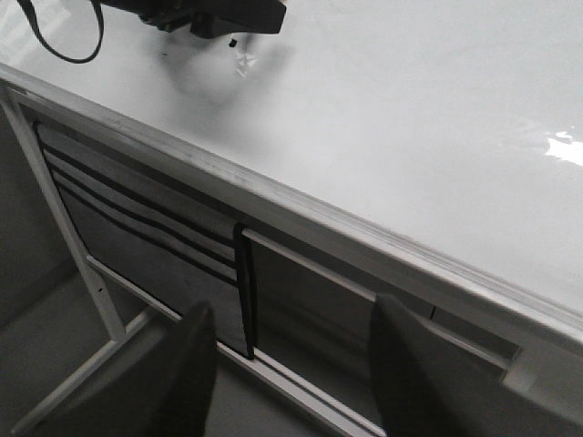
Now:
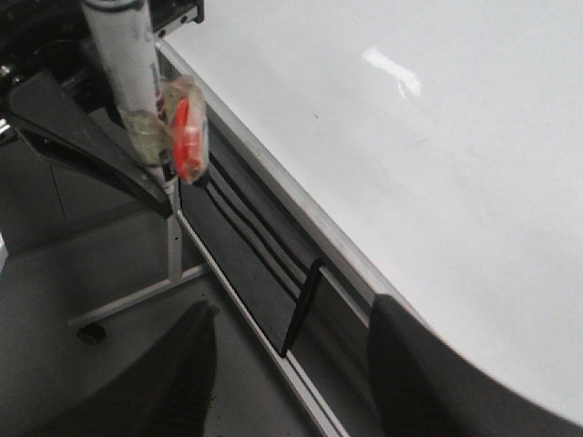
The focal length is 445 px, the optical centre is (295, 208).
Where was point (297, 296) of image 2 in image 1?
[235, 278]
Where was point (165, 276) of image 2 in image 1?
[107, 337]
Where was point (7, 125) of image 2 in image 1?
moved
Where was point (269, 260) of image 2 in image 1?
[191, 254]
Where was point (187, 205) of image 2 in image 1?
[91, 244]
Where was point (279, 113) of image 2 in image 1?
[125, 70]
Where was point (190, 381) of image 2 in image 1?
on the gripper
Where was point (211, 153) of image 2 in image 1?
[85, 165]
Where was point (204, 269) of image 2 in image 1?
[148, 314]
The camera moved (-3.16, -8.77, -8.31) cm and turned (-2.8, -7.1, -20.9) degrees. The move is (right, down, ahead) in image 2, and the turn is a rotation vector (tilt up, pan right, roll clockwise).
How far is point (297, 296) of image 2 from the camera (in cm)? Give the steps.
Same point in image 1: (235, 278)
Lens distortion: small
Corrected for the turn = (235, 278) rotated by (2.8, 7.1, 20.9) degrees = (273, 240)
Shift in y = 240 - 296 = -56 px
Pixels from centre = 240 - 208 = 32 px
Depth = (focal length * move down - pixels from centre * move ahead) / shift = (445 * (-8.77) - 32 * (-8.31)) / (-56) = (-3902.65 - (-265.92)) / (-56) = -3636.73 / (-56) = 64.9 cm
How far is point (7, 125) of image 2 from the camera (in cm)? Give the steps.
Same point in image 1: it moved, so can't triangulate
Depth: about 18.7 cm
